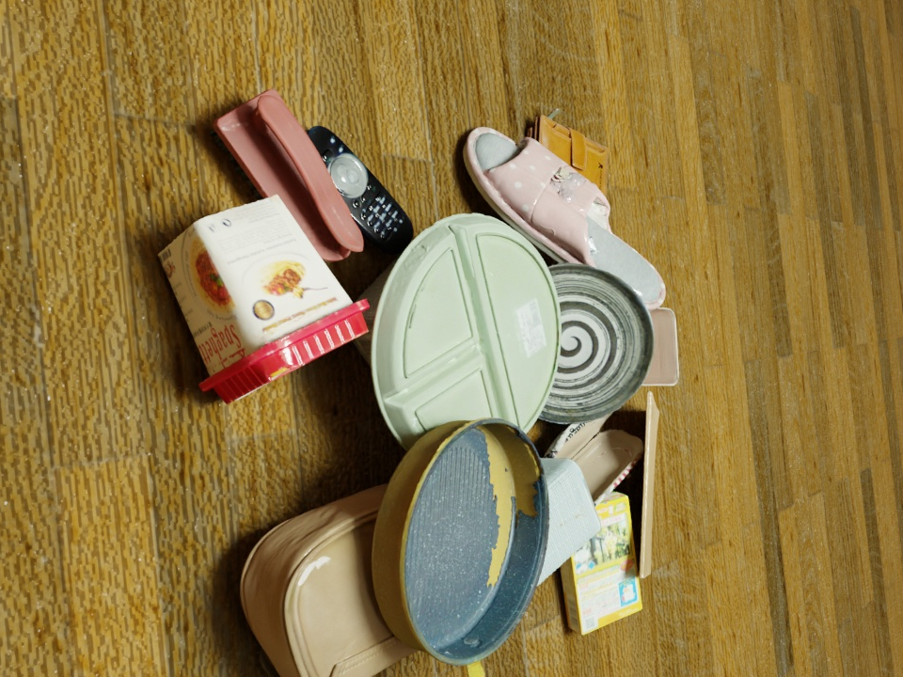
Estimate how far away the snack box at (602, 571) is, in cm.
97.4
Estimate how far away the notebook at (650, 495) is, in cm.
104.8
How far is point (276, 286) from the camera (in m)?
0.596
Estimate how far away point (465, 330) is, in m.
0.753
